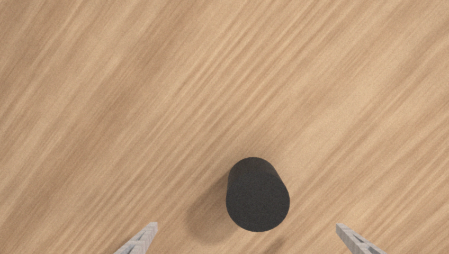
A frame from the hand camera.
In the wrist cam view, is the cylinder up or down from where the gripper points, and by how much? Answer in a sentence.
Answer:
The end-effector-frame vertical offset from the gripper line to the cylinder comes out to 19 millimeters up.
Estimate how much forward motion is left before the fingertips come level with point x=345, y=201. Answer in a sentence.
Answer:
Projected onto the approach axis, the distance from the fingertips to point x=345, y=201 comes to 26 millimeters.
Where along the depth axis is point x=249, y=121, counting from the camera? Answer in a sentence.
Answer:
Point x=249, y=121 appears at a camera distance of 139 millimeters.
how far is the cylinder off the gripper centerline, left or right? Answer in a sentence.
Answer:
The off-center distance of the cylinder from the gripper centerline is 5 millimeters to the right.
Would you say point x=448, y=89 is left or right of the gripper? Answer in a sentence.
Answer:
With respect to the fingers, point x=448, y=89 is located on the right.
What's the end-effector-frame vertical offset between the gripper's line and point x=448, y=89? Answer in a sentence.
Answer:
Looking through the wrist camera, the vertical separation between the gripper's forward line and point x=448, y=89 is 75 millimeters up.
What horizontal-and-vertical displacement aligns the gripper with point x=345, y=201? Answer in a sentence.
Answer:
Centering the claw on point x=345, y=201 means moving it 67 millimeters to the right and 3 millimeters up.
